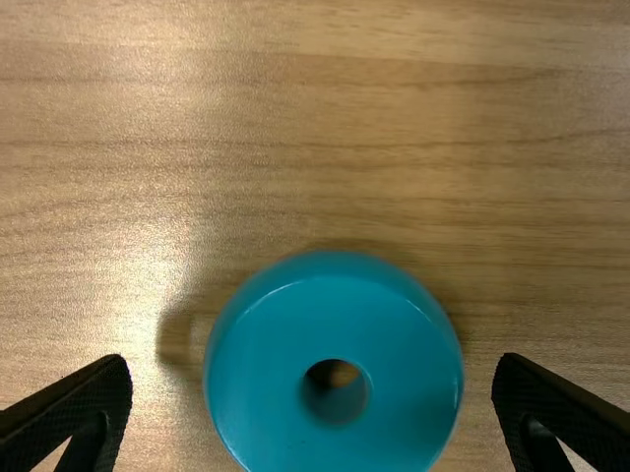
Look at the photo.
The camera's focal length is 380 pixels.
(1) Range to the spot at pixel (546,101)? Answer in a sentence.
Solution: The camera is 9.5 cm from the spot at pixel (546,101).
(2) how far is it the spot at pixel (541,249) to the spot at pixel (553,407)
Answer in a sentence.
Solution: I'd say 4.4 cm.
(3) Depth estimate for the spot at pixel (553,407), please. Tell me briefly.
Solution: Around 7.0 cm.
(4) How far from the camera would you say the spot at pixel (56,297) is? Answer in a sentence.
Solution: The depth is 10.6 cm.
(5) Tell me the distance from the viewpoint to the spot at pixel (541,249). Tell me briefly.
Solution: 9.9 cm.
(6) How far away does the spot at pixel (266,211) sit from the point where this was shot? Tell me briefly.
Solution: 10.1 cm.
(7) What is the distance between the camera and the spot at pixel (410,447)? Tell me briefly.
Solution: Around 8.7 cm.
(8) From this vantage point, how far off is the spot at pixel (393,135)? Tell me briefly.
Solution: Estimated at 9.7 cm.
